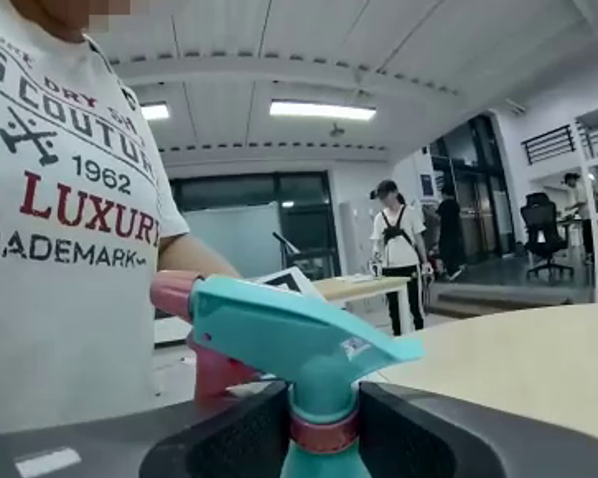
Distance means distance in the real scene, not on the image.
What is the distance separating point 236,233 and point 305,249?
1233 millimetres

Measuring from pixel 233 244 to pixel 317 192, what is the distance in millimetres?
1771

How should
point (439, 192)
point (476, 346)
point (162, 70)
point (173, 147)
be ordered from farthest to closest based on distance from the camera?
point (439, 192) > point (173, 147) > point (162, 70) > point (476, 346)

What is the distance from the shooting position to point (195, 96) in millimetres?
2512

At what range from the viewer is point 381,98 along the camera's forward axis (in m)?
2.860

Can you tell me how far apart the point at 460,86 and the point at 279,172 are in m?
3.118

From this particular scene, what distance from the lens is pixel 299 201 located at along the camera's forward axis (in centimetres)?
446.5

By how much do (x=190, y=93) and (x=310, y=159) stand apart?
2240 mm

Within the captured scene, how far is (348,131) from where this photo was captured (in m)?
3.733

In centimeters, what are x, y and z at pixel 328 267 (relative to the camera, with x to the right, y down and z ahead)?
(54.0, 52.9, 450.5)

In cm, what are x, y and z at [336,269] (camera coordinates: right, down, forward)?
(69.9, 56.5, 453.9)

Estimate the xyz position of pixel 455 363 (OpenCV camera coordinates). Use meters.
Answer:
(0.272, 0.217, 0.354)

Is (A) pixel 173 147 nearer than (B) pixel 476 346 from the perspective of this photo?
No

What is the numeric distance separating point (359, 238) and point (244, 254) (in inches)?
76.16

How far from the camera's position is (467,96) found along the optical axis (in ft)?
8.530

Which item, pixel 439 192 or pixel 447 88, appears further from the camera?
pixel 439 192

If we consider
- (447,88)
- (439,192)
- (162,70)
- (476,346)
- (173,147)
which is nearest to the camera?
(476,346)

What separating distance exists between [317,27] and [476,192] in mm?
4729

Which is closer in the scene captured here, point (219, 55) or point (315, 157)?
point (219, 55)

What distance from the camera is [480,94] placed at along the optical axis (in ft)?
7.888

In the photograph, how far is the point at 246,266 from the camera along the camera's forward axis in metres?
4.185

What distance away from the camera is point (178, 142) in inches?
134.35

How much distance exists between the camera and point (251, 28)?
1.754m
